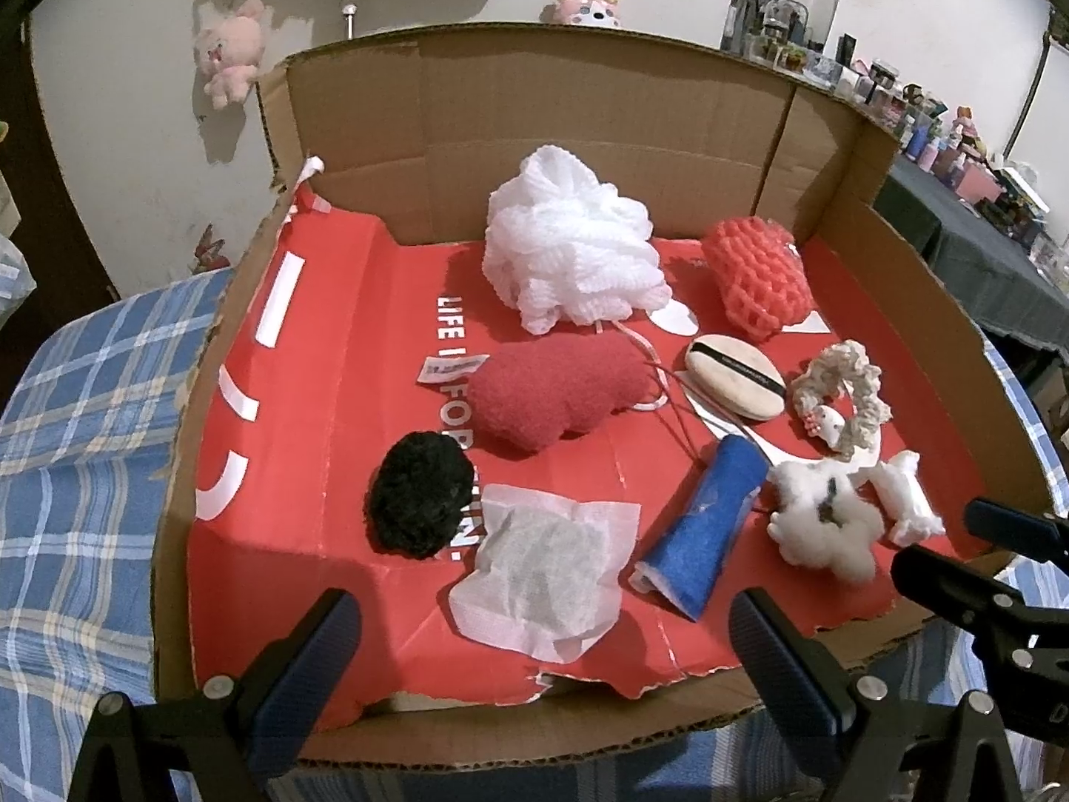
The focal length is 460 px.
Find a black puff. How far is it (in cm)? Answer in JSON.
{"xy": [421, 488], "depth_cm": 13.7}
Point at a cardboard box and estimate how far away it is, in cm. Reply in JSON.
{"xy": [417, 121], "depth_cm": 18.0}
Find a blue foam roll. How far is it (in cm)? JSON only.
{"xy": [684, 565], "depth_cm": 14.5}
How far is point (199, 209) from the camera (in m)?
0.800
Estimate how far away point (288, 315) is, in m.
0.170
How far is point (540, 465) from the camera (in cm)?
17.9
